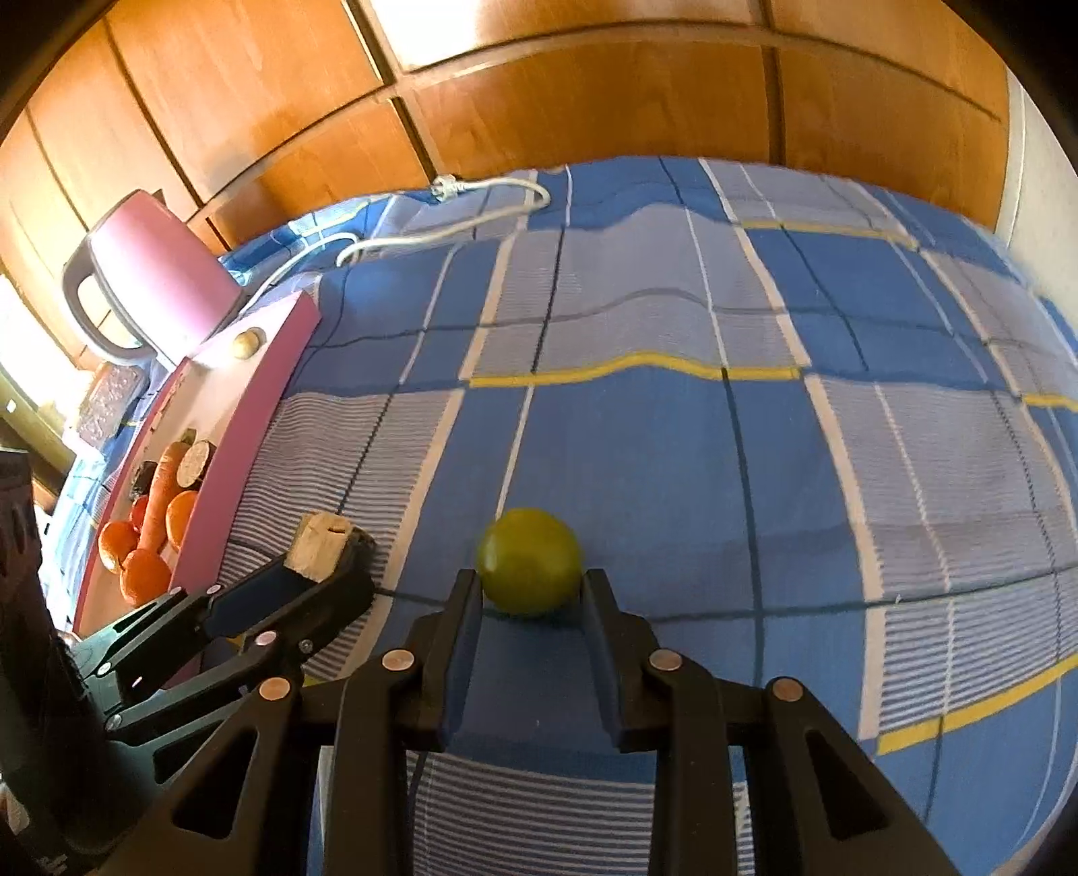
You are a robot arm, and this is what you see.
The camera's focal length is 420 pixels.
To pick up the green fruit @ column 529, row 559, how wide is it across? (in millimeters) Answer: around 32 millimeters
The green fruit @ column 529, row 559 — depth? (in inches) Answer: around 4.5 inches
